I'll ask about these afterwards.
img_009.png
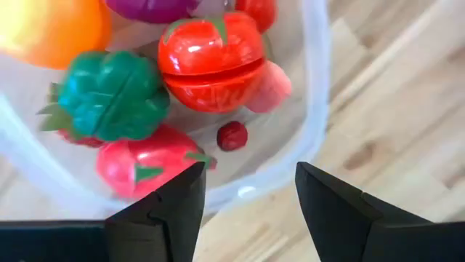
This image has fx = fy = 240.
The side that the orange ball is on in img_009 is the left.
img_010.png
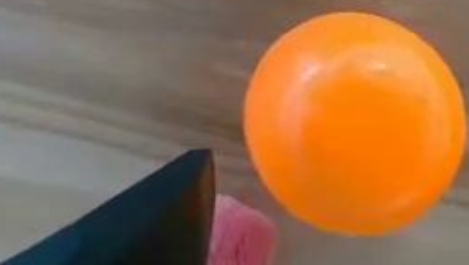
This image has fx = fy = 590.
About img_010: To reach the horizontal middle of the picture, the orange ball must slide left.
